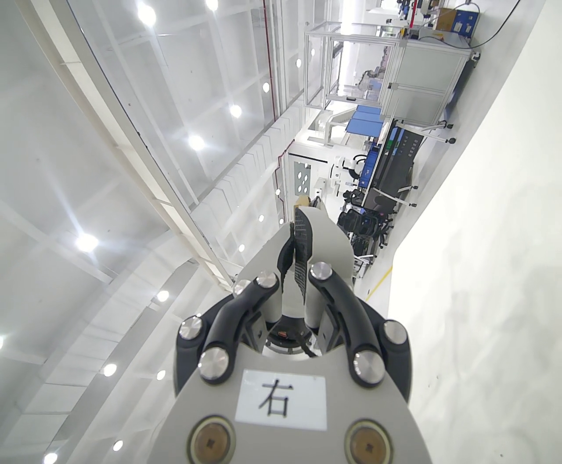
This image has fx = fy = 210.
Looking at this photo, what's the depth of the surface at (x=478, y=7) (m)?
Approximately 2.110 m.
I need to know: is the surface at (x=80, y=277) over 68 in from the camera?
Yep
